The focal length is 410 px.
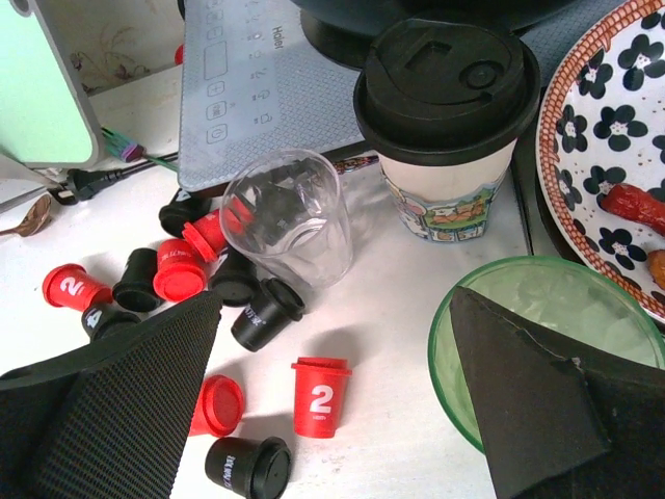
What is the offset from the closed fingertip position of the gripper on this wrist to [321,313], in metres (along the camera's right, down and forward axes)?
(-0.004, 0.024, 0.130)

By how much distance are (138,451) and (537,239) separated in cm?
25.0

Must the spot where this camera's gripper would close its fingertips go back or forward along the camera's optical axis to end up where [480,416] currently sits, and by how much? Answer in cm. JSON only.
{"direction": "back", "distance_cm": 2.8}

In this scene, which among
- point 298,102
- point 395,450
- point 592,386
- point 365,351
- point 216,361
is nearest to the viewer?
point 592,386

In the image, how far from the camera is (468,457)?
0.220 m

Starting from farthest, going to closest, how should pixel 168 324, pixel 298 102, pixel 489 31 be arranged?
pixel 298 102, pixel 489 31, pixel 168 324

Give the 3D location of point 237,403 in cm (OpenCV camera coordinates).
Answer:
(-6.2, 9.5, 25.5)

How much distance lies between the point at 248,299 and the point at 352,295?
7.2cm

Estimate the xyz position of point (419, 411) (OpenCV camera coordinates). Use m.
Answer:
(0.049, 0.093, 0.236)

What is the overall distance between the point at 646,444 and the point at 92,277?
0.381 meters

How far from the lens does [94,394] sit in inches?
2.98

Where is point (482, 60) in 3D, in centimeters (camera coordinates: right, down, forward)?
(6.5, -8.5, 17.9)

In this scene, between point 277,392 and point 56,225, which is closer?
point 277,392

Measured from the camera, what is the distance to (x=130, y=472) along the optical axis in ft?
0.290

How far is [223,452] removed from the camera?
227 millimetres

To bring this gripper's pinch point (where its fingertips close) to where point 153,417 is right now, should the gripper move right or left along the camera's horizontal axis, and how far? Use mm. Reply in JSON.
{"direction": "left", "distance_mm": 39}

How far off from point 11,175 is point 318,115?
1.016ft

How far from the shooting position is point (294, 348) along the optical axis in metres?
0.272

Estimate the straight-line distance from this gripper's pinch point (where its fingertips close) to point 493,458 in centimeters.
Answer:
7.3

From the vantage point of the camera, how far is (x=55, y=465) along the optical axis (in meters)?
0.067

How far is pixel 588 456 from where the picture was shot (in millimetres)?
69

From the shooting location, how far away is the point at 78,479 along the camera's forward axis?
7.3 cm

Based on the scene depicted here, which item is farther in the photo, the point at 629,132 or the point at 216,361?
the point at 216,361

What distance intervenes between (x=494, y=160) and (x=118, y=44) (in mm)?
477

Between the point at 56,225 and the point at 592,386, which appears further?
the point at 56,225

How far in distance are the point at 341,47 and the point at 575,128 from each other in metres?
0.175

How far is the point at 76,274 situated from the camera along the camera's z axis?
1.036ft
